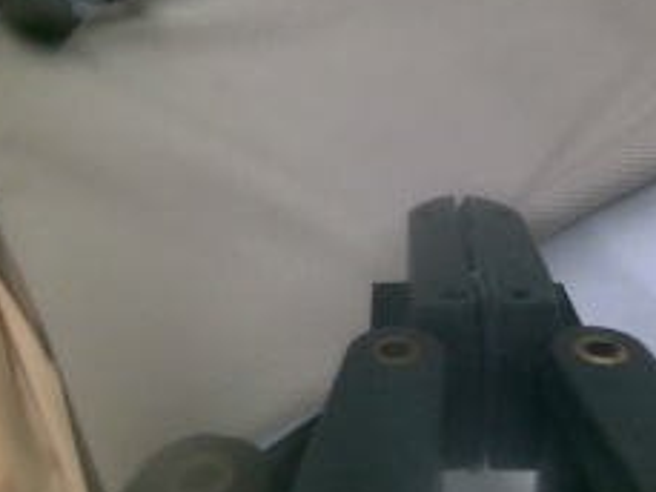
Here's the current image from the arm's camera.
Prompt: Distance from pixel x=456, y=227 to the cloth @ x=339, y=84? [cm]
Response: 6.5 centimetres

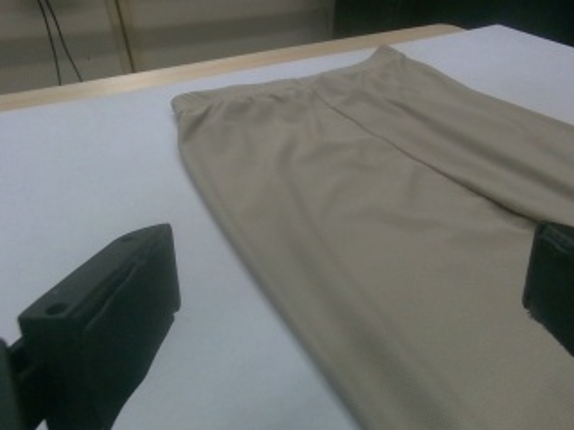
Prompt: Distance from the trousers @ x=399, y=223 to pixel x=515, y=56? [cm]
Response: 40.3 centimetres

